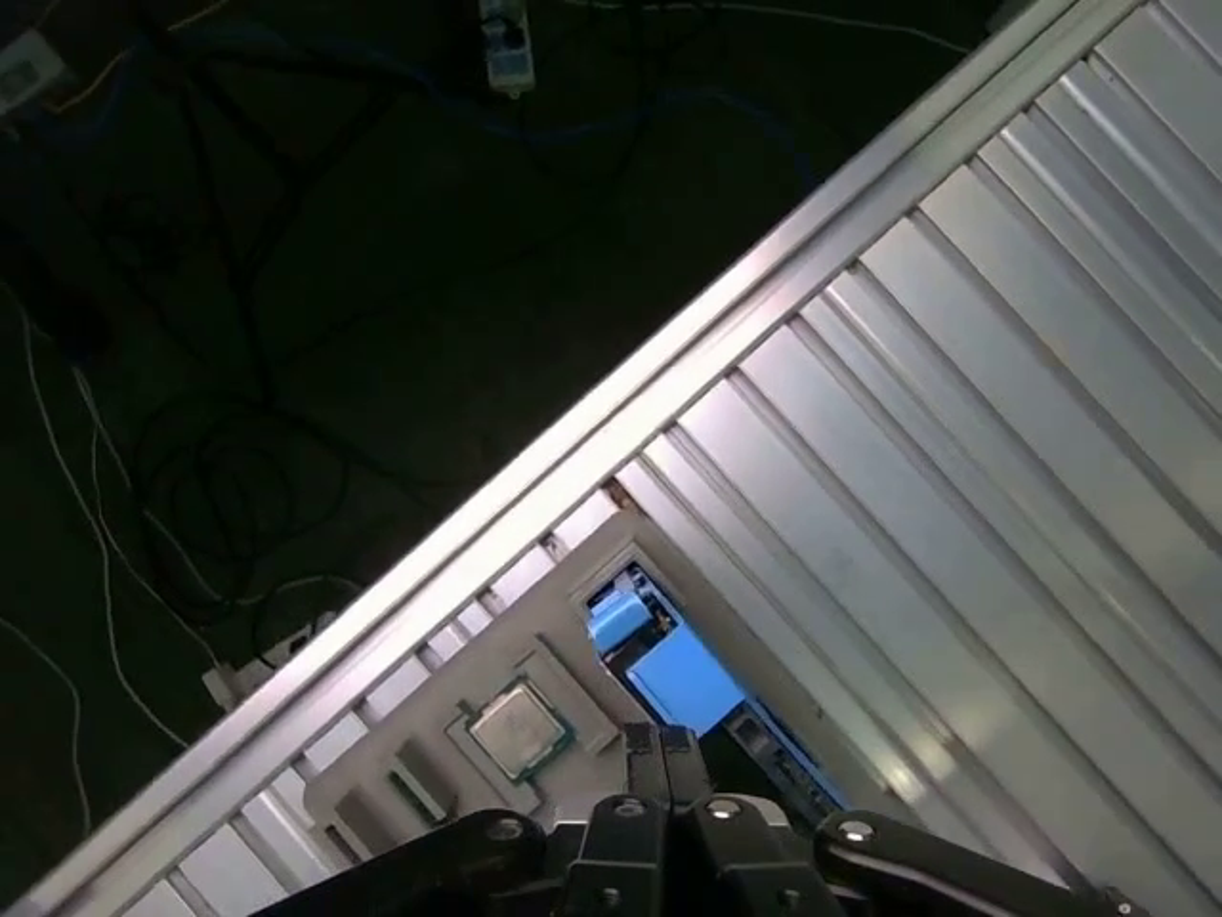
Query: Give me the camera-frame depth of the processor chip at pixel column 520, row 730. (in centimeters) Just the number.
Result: 33.7
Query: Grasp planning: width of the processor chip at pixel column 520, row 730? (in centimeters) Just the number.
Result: 3.3
